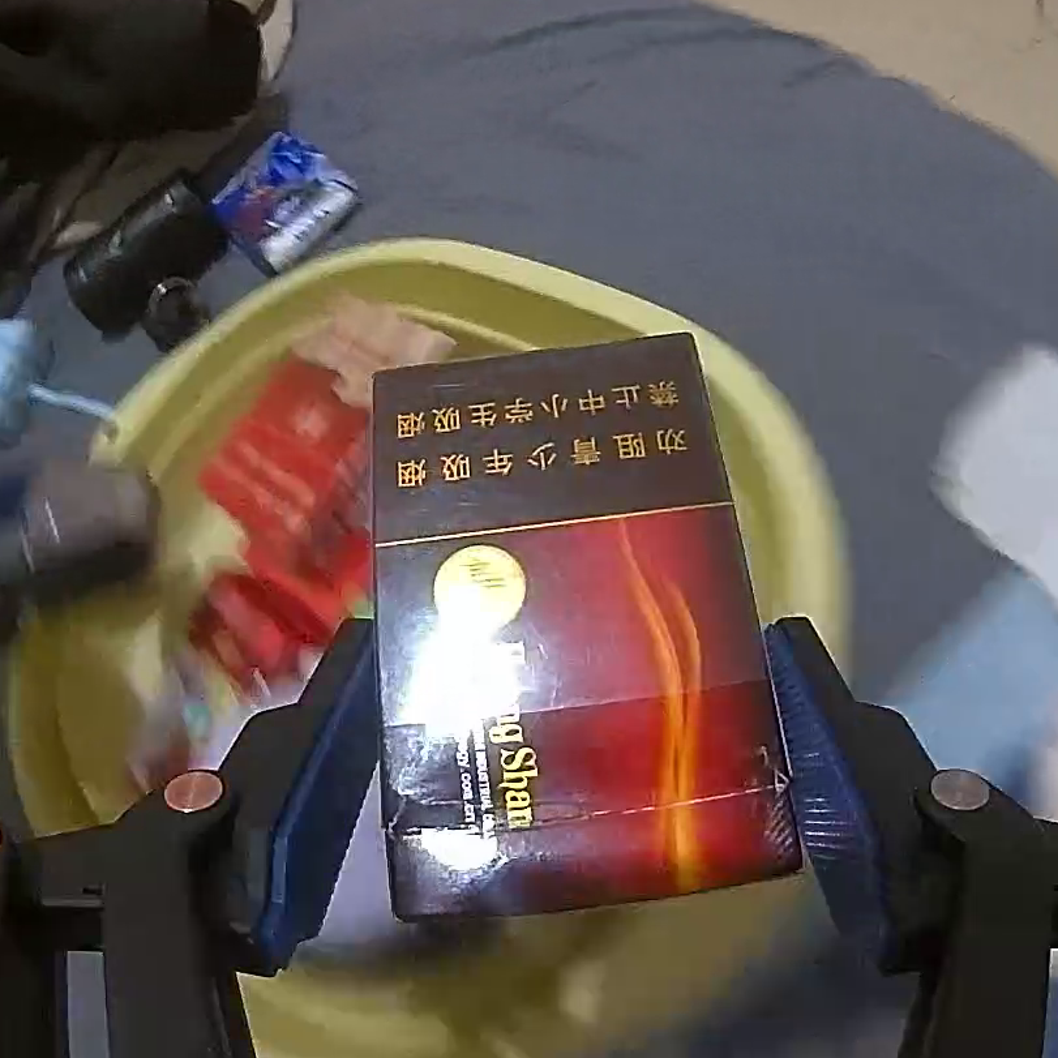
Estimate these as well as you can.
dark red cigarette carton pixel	(565, 621)
